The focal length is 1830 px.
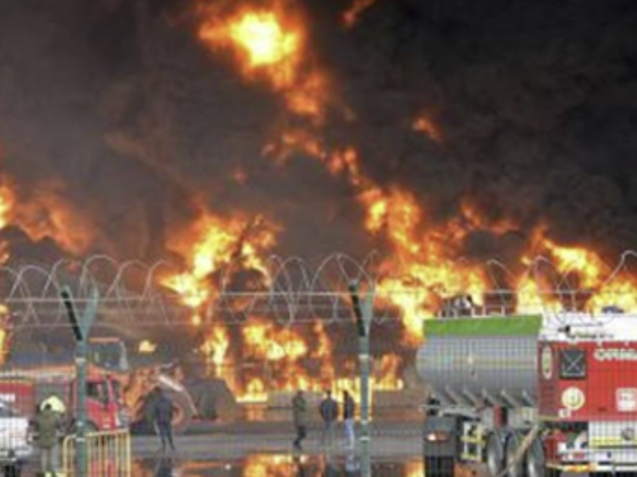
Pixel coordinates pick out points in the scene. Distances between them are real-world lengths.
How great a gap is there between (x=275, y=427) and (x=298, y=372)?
1201cm

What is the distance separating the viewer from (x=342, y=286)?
76807 mm

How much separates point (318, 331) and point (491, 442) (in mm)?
41060

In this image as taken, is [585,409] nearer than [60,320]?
Yes

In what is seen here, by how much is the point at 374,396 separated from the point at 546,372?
31929 mm

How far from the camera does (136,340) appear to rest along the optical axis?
67.1 meters

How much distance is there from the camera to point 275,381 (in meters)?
67.0

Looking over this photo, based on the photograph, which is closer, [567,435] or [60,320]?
[567,435]

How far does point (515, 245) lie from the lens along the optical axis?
7877 centimetres

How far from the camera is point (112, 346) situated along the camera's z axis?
54.5 metres

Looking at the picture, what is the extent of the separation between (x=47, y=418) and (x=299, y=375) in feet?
119

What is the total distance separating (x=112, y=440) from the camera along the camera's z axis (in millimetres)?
25487

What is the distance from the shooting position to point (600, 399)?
93.0ft

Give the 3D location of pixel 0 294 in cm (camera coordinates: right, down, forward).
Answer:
(-1368, 240, 7854)

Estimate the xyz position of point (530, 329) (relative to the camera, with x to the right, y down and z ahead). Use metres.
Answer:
(3.52, 1.51, 30.44)

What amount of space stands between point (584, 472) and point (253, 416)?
30556 mm

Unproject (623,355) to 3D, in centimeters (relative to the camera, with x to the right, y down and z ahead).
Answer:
(476, 183, 2866)

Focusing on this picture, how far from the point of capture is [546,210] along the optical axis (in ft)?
259

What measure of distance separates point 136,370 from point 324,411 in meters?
13.3

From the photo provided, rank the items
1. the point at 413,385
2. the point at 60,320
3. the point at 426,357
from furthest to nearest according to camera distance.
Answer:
1. the point at 60,320
2. the point at 413,385
3. the point at 426,357

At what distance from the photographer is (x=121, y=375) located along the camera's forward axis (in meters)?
51.9

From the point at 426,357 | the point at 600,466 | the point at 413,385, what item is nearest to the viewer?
the point at 600,466

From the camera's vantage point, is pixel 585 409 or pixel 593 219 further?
pixel 593 219
